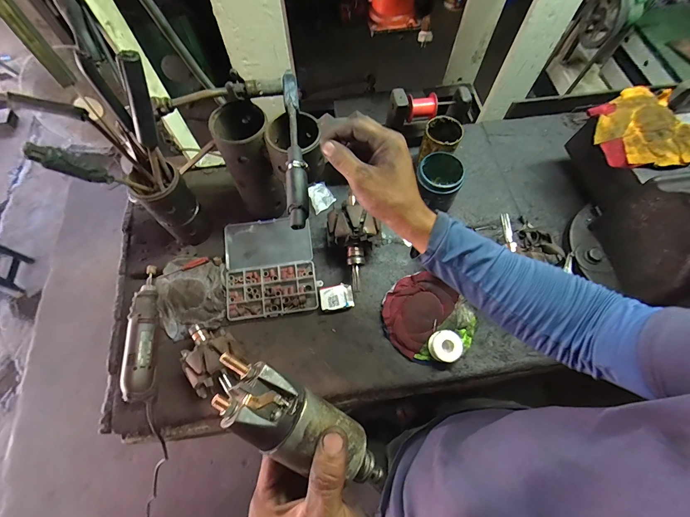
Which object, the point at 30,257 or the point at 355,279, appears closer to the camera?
the point at 355,279

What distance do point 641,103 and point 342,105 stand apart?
0.76m

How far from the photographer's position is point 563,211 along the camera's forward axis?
2.311 ft

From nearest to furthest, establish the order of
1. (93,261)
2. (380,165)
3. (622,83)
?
(380,165)
(622,83)
(93,261)

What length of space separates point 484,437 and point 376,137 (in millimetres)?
377

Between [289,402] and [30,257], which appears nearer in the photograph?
[289,402]

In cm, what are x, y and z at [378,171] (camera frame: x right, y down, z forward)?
(3.4, -8.8, 32.3)

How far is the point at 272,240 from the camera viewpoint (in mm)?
670

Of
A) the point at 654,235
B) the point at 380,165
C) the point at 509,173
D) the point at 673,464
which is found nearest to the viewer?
the point at 673,464

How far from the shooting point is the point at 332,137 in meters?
0.35

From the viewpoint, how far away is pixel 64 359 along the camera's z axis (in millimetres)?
1443

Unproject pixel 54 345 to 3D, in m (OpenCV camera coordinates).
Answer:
(-1.300, 0.391, 1.440)

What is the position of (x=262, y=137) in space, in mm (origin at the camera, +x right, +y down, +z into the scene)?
(-130, -190, 505)

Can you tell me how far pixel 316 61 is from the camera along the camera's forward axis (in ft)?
4.90

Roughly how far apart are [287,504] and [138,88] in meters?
0.52

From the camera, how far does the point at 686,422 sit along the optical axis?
0.20m

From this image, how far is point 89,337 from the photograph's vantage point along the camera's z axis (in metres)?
1.52

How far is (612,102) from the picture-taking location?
61.8 centimetres

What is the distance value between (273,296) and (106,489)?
1.16 m

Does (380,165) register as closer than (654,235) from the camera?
Yes

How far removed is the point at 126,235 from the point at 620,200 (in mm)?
962

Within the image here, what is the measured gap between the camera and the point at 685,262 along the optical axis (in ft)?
1.57

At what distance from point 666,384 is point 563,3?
83.5 cm
